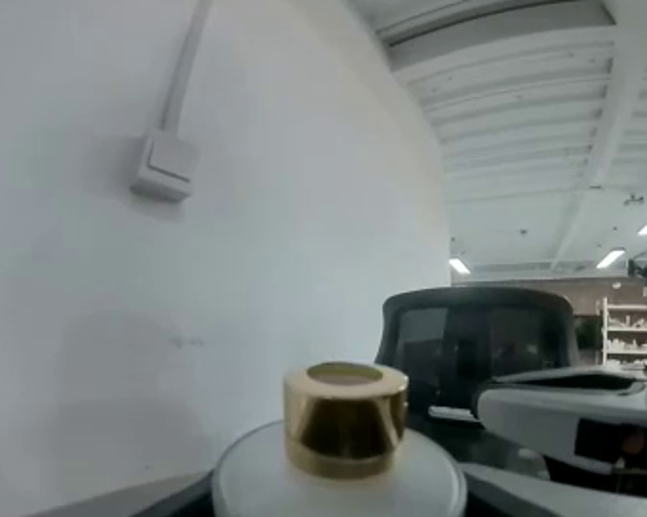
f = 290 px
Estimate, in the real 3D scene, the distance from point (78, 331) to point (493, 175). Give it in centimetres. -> 300.6
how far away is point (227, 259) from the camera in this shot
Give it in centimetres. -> 49.7
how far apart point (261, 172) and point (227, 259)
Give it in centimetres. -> 21.4
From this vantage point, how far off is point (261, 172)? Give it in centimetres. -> 60.6
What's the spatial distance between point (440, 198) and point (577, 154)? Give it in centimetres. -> 140.6
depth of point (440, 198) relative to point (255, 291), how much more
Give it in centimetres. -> 137.5
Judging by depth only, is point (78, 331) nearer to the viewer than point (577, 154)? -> Yep.
